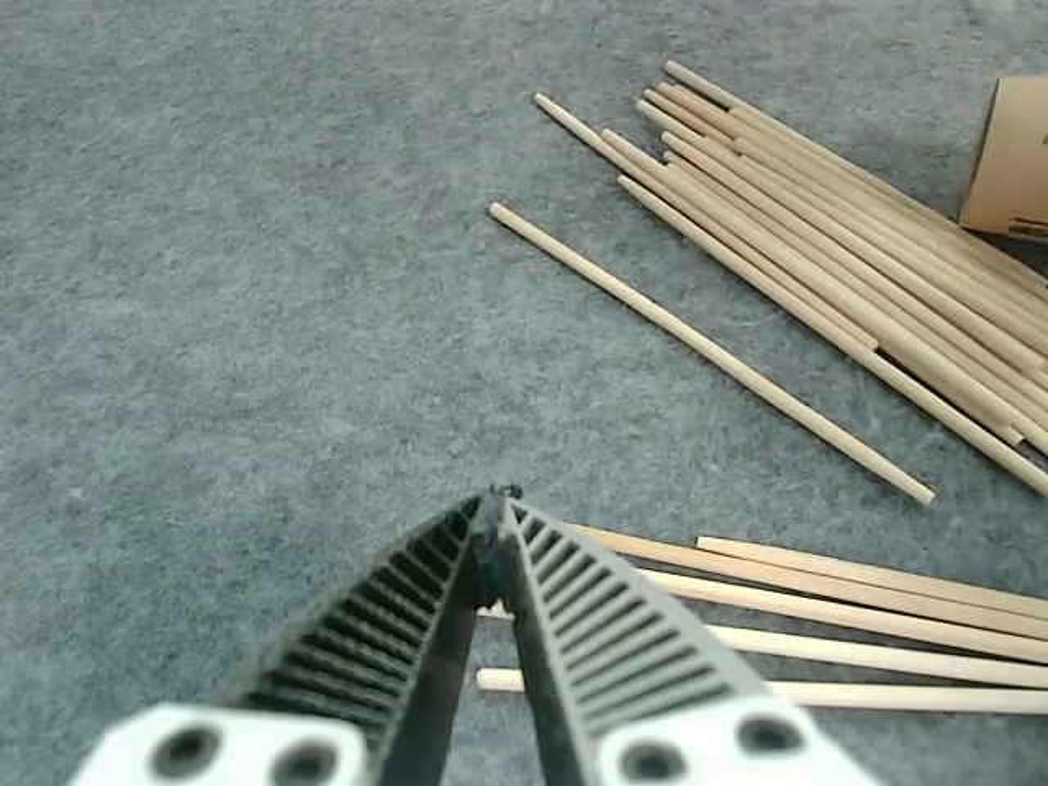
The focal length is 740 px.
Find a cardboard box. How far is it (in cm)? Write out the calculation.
Position in the image: (1009, 154)
Edge pixels: (1002, 77), (1002, 234)
Span in pixels = 234 - 77 = 157 px
Real span: about 5.5 cm
Depth = focal length * real span / span in pixels = 740 * 5.5 / 157 = 25.9 cm
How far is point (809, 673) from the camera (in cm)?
20.1
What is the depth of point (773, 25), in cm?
38.0
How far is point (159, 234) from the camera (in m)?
0.322
